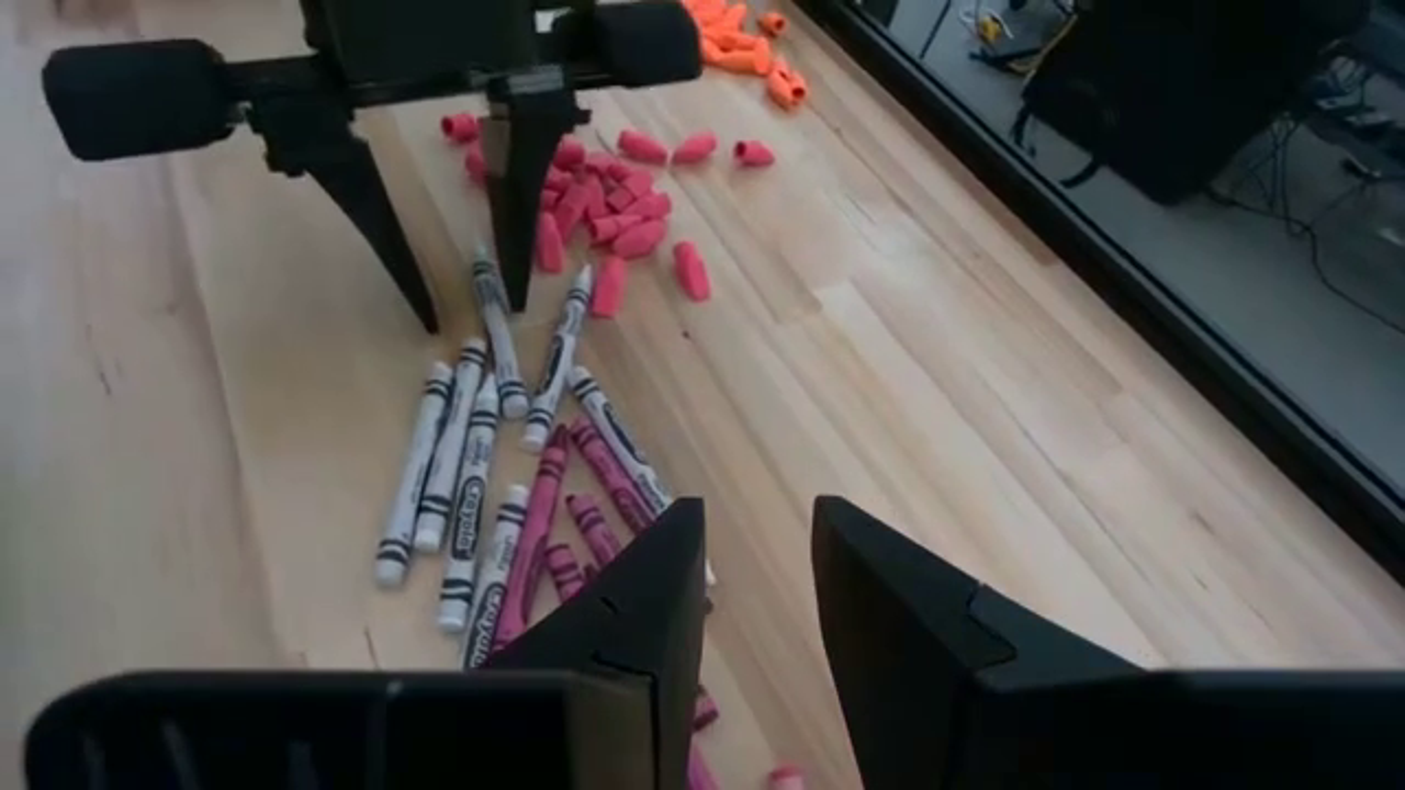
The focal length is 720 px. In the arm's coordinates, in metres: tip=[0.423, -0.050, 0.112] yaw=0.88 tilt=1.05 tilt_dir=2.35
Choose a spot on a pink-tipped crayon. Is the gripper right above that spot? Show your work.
Pink-tipped crayon: pixel (523, 578)
Spot straight below the gripper: (657, 729)
Error right in the image ~ -0.043 m
Error up in the image ~ 0.037 m
Image right, in the arm's axes = (cos(yaw), sin(yaw)) = (cos(0.88), sin(0.88)) = (0.637, 0.771)
Image up, in the arm's axes = (-sin(yaw), cos(yaw)) = (-0.771, 0.637)
Move = error right * image right + error up * image up = -0.043 * (0.637, 0.771) + 0.037 * (-0.771, 0.637) = (-0.056, -0.010) m
Target = tip + move = (0.423, -0.050) + (-0.056, -0.010) = (0.367, -0.060) m
Length of the move = sqrt((-0.056)**2 + (-0.010)**2) = 0.057 m
Lined up (within 0.02 m)? 0.057 >= 0.02, so no
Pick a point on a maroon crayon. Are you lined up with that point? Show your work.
Maroon crayon: pixel (593, 514)
Spot straight below the gripper: (657, 729)
Error right in the image ~ -0.024 m
Error up in the image ~ 0.062 m
Image right, in the arm's axes = (cos(yaw), sin(yaw)) = (cos(0.88), sin(0.88)) = (0.637, 0.771)
Image up, in the arm's axes = (-sin(yaw), cos(yaw)) = (-0.771, 0.637)
Move = error right * image right + error up * image up = -0.024 * (0.637, 0.771) + 0.062 * (-0.771, 0.637) = (-0.063, 0.021) m
Target = tip + move = (0.423, -0.050) + (-0.063, 0.021) = (0.360, -0.029) m
Length of the move = sqrt((-0.063)**2 + 0.021**2) = 0.066 m
Lined up (within 0.02 m)? 0.066 >= 0.02, so no
